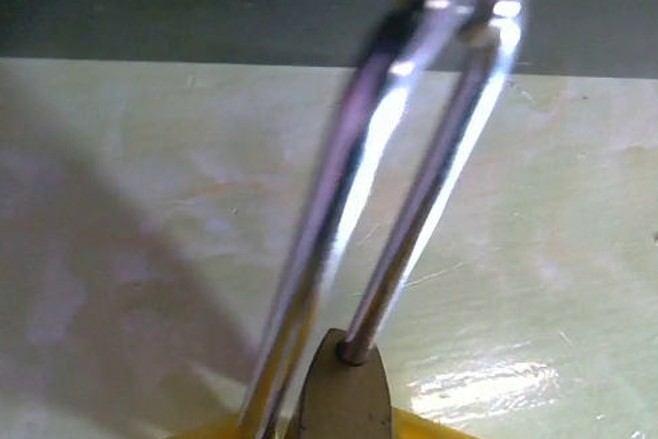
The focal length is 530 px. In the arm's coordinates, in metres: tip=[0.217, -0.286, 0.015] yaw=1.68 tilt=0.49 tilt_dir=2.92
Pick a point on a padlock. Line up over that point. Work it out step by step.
Padlock: pixel (340, 438)
Going straight down, the gripper lands at: (319, 402)
Offset right in the picture ≈ -0.001 m
Offset up in the picture ≈ 0.005 m (measured parallel to the ground, though from here the point appears below the landing spot)
Picture right, in the arm's axes = (cos(yaw), sin(yaw)) = (cos(1.68), sin(1.68)) = (-0.109, 0.994)
Picture up, in the arm's axes = (-sin(yaw), cos(yaw)) = (-0.994, -0.109)
Move = offset right * picture right + offset up * picture up = -0.001 * (-0.109, 0.994) + 0.005 * (-0.994, -0.109) = (-0.005, -0.002) m
Goal = tip + move = (0.217, -0.286) + (-0.005, -0.002) = (0.212, -0.288) m
Distance to move = sqrt((-0.005)^2 + (-0.002)^2) = 0.005 m
Lined up to begin with (within 0.02 m)? 0.005 < 0.02, so yes
